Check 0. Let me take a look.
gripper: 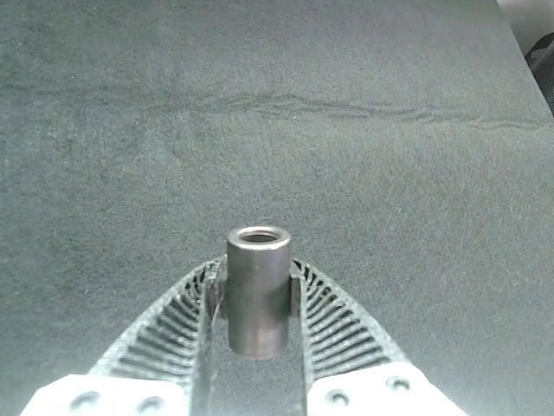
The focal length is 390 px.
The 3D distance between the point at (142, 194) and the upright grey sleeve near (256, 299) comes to eleven centimetres.
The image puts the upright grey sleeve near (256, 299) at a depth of twelve centimetres.
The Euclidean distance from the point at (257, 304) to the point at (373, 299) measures fourteen centimetres.
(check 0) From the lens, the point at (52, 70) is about twenty centimetres away.
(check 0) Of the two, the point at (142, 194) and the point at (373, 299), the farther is the point at (373, 299).
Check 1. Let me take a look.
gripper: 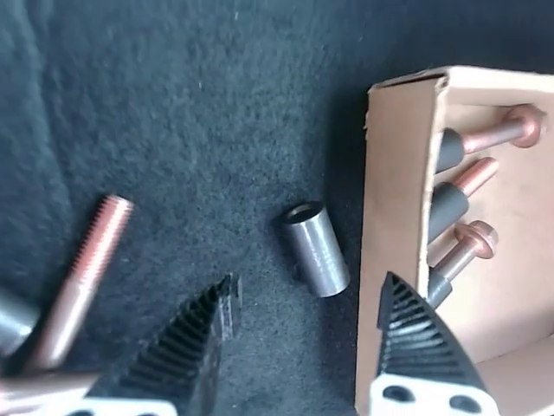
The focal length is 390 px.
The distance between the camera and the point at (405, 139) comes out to sixteen centimetres.
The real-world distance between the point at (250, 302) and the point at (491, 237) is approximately thirteen centimetres.
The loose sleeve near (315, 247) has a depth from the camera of seventeen centimetres.
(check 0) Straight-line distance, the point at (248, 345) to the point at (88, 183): twelve centimetres.
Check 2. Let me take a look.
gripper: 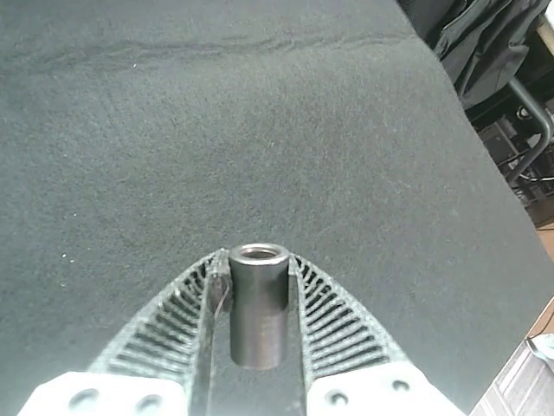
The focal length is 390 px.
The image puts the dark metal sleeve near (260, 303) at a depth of thirteen centimetres.
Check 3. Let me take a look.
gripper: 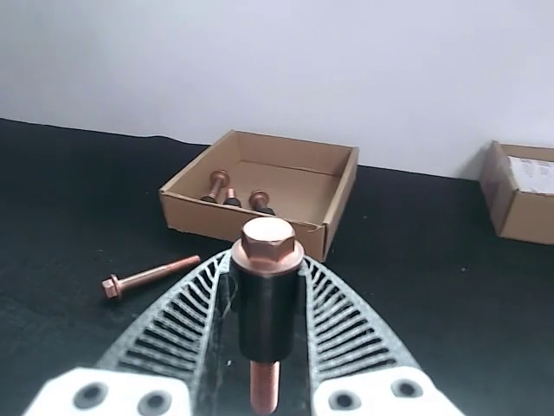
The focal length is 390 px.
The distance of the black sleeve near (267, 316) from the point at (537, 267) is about thirty centimetres.
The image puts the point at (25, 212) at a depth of thirty-nine centimetres.
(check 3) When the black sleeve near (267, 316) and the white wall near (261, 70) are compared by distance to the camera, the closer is the black sleeve.
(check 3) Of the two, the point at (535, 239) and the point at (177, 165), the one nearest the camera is the point at (535, 239).
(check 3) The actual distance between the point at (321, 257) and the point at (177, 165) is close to twenty-five centimetres.
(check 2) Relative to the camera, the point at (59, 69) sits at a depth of twenty-one centimetres.
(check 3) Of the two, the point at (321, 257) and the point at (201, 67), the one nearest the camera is the point at (321, 257).
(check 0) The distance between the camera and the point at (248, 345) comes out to twelve centimetres.
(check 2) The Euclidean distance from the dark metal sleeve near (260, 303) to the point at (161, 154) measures thirteen centimetres.
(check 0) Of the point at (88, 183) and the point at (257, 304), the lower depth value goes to the point at (257, 304).
